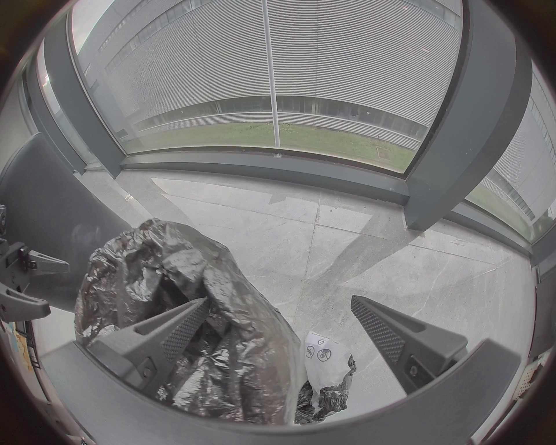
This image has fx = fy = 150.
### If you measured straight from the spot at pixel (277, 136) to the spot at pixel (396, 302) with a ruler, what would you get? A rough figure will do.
54 centimetres

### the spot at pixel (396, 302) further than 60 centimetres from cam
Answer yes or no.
no

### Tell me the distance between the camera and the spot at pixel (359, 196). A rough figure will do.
39 centimetres

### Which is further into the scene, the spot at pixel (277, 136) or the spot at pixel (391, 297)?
the spot at pixel (277, 136)

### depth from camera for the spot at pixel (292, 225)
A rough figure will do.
37 centimetres

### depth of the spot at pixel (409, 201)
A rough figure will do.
33 centimetres

